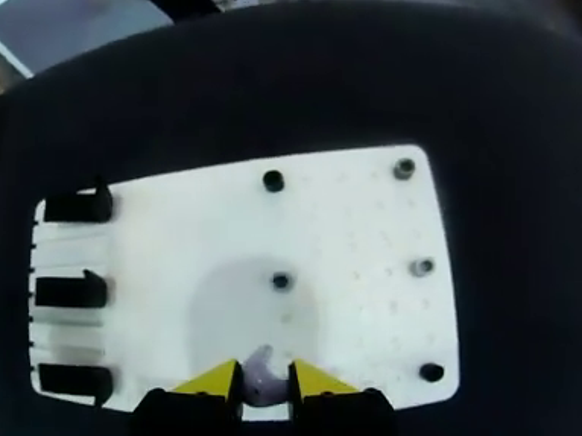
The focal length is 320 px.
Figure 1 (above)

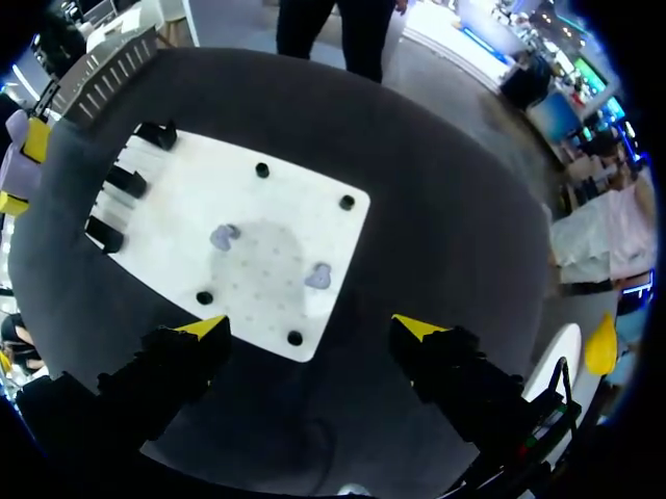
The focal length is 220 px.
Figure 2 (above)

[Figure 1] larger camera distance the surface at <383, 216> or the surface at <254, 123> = surface at <254, 123>
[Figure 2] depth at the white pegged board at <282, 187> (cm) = 19
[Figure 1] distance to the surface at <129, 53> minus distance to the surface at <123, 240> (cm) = 7
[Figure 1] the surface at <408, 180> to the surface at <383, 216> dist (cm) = 3
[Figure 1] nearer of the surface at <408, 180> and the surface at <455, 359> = surface at <455, 359>
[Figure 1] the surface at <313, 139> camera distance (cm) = 21
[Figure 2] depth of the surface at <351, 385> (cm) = 17
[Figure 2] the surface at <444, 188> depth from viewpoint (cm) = 21
